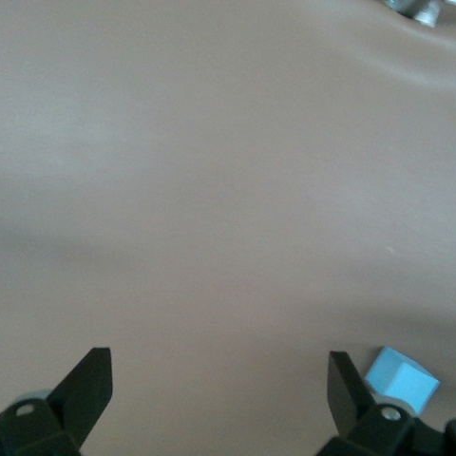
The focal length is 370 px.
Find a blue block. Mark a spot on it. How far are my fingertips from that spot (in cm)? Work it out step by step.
Where the fingertips would meet: pixel (220, 371), depth ≈ 16.4 cm
Blue block: pixel (403, 381), depth ≈ 51.2 cm
Forward = object depth - fingertip depth = 51.2 - 16.4 = 34.8 cm
Right of the fingertips ≈ 23.4 cm
Down from the fingertips ≈ 14.7 cm
Total distance = √(forward² + right² + down²) = √(34.8² + 23.4² + 14.7²) = 44.4 cm
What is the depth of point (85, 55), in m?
0.505
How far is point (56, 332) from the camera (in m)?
0.535
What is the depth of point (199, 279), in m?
0.537
